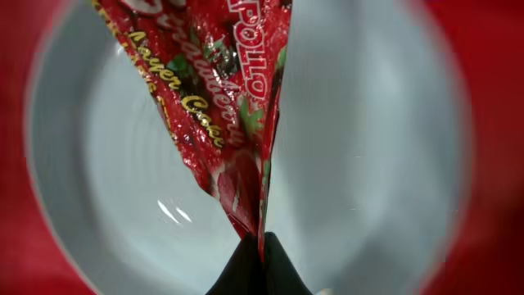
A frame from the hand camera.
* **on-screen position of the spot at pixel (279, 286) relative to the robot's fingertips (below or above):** below
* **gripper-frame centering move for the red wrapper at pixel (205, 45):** left: 1.5 centimetres; up: 6.6 centimetres
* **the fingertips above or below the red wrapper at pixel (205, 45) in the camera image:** below
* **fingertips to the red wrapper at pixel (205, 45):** 6.8 centimetres
